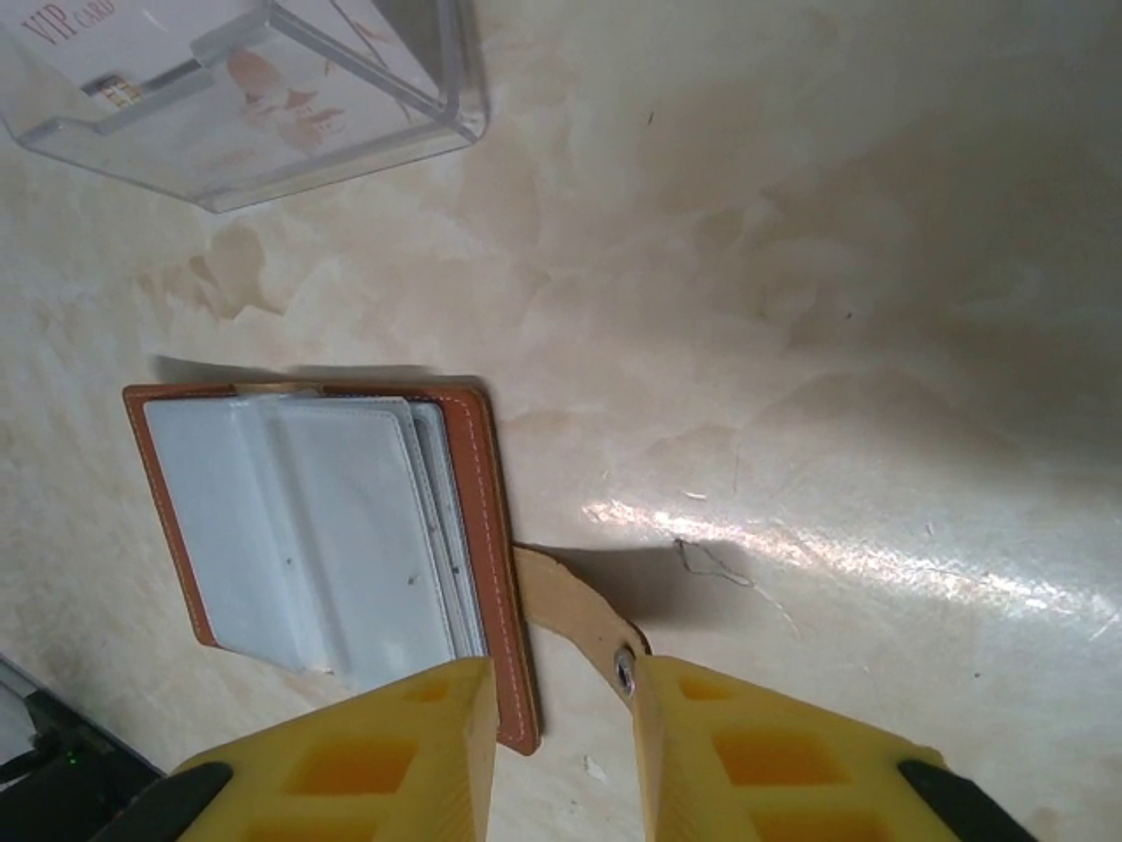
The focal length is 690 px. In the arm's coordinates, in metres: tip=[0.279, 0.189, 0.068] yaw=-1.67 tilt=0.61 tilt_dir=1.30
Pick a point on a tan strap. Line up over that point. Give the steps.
Tan strap: pixel (558, 604)
Going straight down, the gripper lands at: (729, 520)
Error right in the image ~ -0.041 m
Error up in the image ~ -0.033 m
Image right, in the arm's axes = (cos(yaw), sin(yaw)) = (cos(-1.67), sin(-1.67)) = (-0.099, -0.995)
Image up, in the arm's axes = (-sin(yaw), cos(yaw)) = (0.995, -0.099)
Move = error right * image right + error up * image up = -0.041 * (-0.099, -0.995) + (-0.033) * (0.995, -0.099) = (-0.029, 0.044) m
New position = tip + move = (0.279, 0.189) + (-0.029, 0.044) = (0.250, 0.233) m
Distance to move = sqrt((-0.029)**2 + 0.044**2) = 0.053 m
Lined up already (within 0.02 m)? 0.053 >= 0.02, so no
